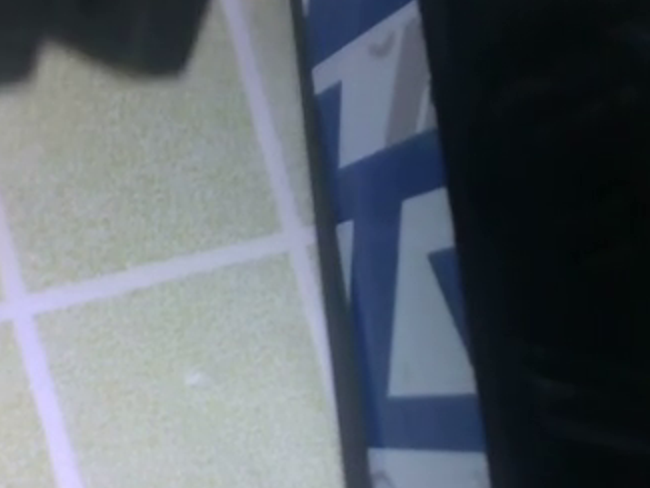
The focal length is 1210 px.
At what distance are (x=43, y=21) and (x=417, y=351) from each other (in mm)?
99

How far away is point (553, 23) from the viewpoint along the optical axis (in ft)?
0.529

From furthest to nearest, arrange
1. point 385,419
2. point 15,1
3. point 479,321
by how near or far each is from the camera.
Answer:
point 385,419 → point 479,321 → point 15,1

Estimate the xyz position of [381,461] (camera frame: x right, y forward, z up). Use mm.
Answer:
(8, 172, -31)

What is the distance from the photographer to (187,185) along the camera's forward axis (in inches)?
6.83

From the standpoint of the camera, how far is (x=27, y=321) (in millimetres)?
162

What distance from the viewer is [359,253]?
17.4 cm

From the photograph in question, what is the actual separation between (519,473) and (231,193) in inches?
2.32

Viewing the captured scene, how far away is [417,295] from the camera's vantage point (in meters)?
0.160

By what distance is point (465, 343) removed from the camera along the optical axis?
0.150m

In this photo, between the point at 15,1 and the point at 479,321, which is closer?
the point at 15,1

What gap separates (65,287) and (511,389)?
2.40 inches

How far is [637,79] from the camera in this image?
0.542 feet

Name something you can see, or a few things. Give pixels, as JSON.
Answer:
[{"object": "glasses", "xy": [629, 433]}]

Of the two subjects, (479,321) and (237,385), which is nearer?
(479,321)

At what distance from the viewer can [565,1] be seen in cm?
16.2

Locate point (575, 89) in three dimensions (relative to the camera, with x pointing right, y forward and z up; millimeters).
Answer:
(33, 161, 21)

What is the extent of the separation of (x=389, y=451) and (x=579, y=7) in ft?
0.216
